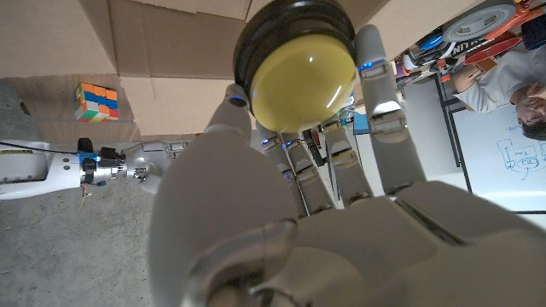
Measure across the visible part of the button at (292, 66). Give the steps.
Real size ≈ 7.3 cm
Opposite edges: (233, 66), (356, 66)
Apparent size = 356 - 233 = 123 px
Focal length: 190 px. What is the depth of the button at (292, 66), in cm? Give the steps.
Distance from the camera = focal length * real size / apparent size = 190 * 7.3 / 123 = 11.3 cm
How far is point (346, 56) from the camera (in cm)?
10.5
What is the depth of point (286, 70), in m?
0.105
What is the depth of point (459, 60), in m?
0.804
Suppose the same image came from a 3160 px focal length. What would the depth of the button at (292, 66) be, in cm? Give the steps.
Distance from the camera = focal length * real size / apparent size = 3160 * 7.3 / 123 = 187.5 cm
